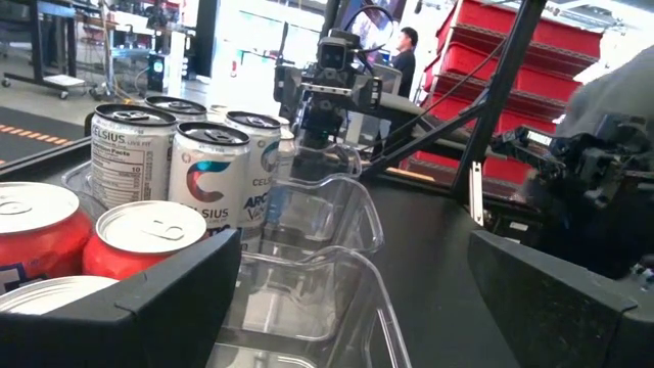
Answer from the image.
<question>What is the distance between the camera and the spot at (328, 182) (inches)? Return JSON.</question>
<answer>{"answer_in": 16.5}</answer>
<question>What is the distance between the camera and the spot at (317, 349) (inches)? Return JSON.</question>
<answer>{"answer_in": 11.0}</answer>
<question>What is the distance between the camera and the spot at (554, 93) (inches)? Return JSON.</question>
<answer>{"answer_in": 94.2}</answer>
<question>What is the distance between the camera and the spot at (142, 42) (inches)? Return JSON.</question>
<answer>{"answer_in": 141.3}</answer>
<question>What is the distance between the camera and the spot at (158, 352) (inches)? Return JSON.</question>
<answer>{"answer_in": 2.5}</answer>
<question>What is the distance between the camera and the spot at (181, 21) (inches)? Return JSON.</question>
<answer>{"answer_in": 143.7}</answer>
